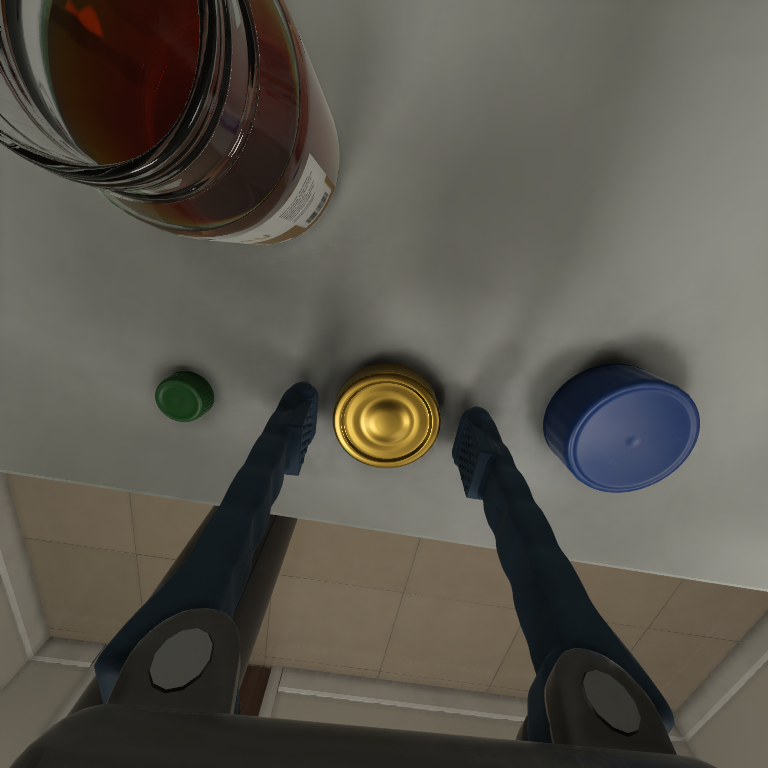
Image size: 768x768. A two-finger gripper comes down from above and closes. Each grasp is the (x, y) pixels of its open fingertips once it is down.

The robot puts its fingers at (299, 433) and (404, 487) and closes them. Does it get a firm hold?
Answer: No

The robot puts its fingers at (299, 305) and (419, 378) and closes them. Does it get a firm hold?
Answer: No

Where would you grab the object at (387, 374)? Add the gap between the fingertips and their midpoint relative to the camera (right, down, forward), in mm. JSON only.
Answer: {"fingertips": [[316, 412], [458, 413]], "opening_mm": 79, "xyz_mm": [2, 16, 183]}

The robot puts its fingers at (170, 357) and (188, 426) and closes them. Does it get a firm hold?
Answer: Yes

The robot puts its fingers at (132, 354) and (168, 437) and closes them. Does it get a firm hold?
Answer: No

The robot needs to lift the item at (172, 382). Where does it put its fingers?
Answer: [[155, 358], [220, 427]]

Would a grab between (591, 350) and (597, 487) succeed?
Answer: Yes

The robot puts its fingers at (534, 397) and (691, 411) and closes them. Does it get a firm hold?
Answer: Yes

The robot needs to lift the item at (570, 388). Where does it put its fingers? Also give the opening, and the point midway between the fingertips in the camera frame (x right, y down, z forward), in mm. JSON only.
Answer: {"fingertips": [[549, 474], [672, 360]], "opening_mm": 86, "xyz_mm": [122, 20, 180]}

